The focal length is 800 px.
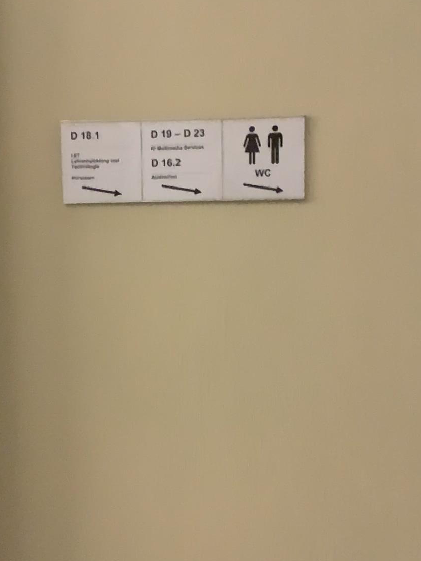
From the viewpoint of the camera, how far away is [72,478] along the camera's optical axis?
2171 mm

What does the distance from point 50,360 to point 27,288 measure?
203 millimetres

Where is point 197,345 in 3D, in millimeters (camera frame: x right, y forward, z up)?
(-34, 2136, -173)

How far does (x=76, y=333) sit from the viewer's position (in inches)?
84.3

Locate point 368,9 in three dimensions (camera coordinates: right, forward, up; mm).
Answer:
(397, 2053, 686)

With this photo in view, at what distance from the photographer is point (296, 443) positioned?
7.07ft

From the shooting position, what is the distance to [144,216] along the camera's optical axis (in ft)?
6.92

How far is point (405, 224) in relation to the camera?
210cm

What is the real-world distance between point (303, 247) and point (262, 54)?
51 cm

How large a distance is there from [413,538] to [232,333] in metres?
0.73

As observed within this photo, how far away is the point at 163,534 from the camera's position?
7.15 ft

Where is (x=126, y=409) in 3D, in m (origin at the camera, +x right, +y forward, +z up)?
(-0.23, 2.15, -0.35)

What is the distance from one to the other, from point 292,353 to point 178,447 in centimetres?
40

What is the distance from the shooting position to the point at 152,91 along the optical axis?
2086mm

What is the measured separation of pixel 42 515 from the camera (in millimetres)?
2182

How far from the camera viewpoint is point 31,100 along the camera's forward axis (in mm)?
2087

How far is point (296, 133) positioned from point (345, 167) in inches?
6.1
